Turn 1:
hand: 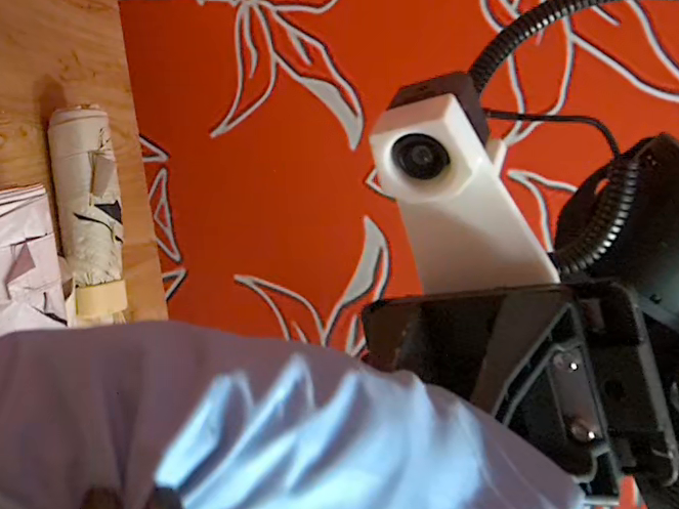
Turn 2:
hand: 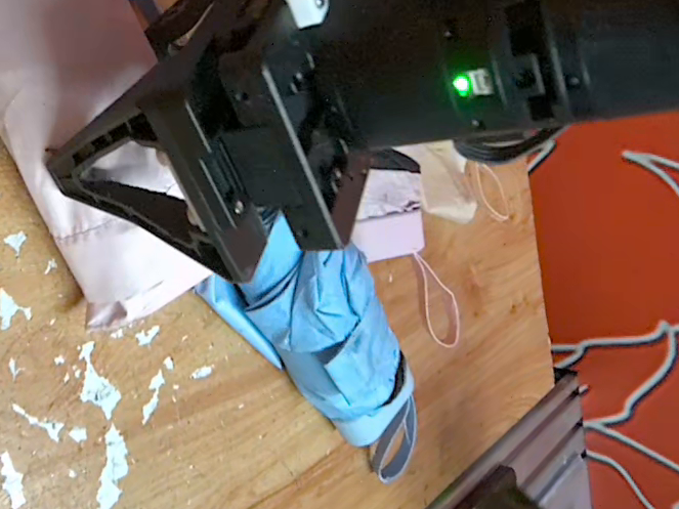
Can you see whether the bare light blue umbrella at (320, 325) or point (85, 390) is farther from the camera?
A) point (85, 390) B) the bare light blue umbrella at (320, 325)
B

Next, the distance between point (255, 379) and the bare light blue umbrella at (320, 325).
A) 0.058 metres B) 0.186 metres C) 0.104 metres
A

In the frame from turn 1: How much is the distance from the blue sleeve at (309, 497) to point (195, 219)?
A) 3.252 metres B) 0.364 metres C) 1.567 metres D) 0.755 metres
D

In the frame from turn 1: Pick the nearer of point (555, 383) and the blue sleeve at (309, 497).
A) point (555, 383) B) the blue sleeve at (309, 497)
B

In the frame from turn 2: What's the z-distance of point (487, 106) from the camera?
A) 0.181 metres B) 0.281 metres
A

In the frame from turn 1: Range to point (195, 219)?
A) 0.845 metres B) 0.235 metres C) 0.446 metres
A

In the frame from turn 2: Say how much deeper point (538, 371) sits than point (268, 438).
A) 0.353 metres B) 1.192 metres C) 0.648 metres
A

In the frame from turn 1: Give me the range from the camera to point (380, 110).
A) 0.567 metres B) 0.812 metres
B

